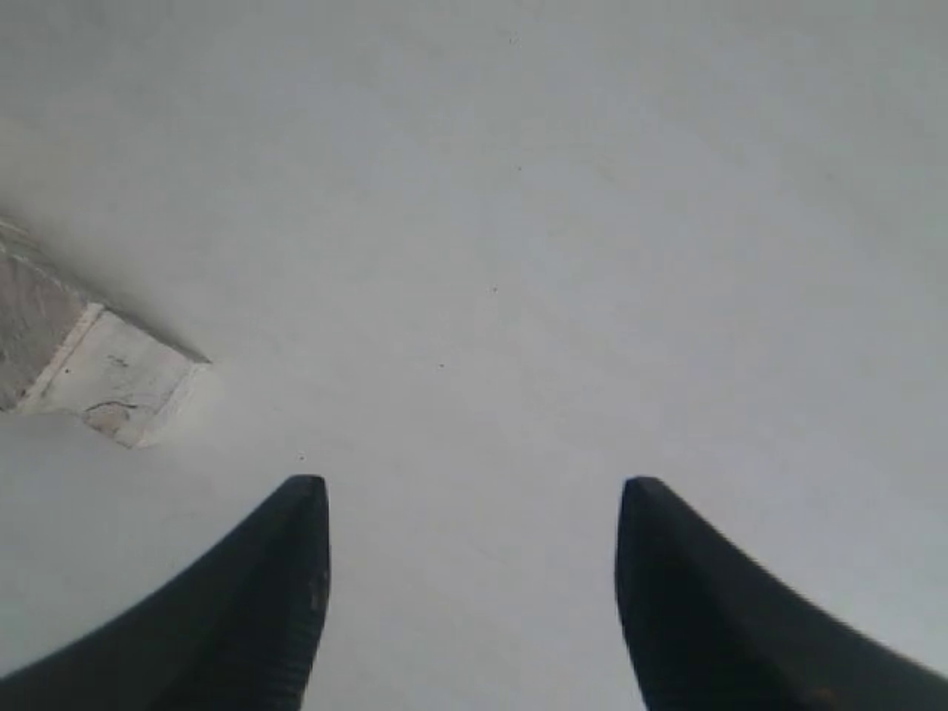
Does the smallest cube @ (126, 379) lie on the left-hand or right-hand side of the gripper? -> left
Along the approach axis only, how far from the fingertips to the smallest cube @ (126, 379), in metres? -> 0.15
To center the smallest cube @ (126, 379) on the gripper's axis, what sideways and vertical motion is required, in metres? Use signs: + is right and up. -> -0.13, -0.04
